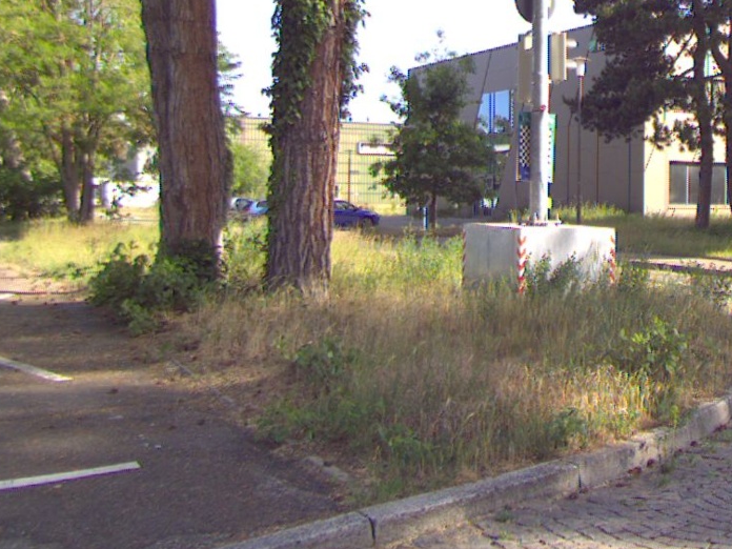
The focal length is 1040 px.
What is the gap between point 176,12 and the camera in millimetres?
11133

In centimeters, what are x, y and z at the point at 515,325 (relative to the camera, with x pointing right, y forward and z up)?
(130, 892, -43)

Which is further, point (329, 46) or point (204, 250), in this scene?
point (204, 250)

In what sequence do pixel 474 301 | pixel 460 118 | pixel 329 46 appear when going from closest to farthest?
pixel 474 301 → pixel 329 46 → pixel 460 118

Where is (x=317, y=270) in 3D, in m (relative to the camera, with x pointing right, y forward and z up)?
(-0.48, 11.22, 0.05)

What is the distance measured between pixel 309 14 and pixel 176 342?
142 inches

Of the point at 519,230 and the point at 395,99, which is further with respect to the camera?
the point at 395,99

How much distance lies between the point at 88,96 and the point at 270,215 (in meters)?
29.1

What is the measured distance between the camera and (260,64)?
11.5 metres

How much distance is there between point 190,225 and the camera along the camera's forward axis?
11741 millimetres

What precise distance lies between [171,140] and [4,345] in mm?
2979

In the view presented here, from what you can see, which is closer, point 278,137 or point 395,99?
point 278,137

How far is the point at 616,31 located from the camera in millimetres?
33540

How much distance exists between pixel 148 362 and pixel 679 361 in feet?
13.7

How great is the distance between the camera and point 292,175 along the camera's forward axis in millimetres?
11076

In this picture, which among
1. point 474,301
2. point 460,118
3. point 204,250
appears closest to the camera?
point 474,301

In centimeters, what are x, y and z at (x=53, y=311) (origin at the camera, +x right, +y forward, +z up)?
(-317, 1156, -34)

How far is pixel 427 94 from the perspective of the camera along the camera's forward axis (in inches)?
1621

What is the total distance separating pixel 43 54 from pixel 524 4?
33296 mm

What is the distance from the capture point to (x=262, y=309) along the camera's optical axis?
1044 centimetres

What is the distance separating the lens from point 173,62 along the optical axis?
11313 mm

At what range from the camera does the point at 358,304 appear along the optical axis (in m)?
9.66

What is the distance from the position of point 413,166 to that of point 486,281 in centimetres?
2851
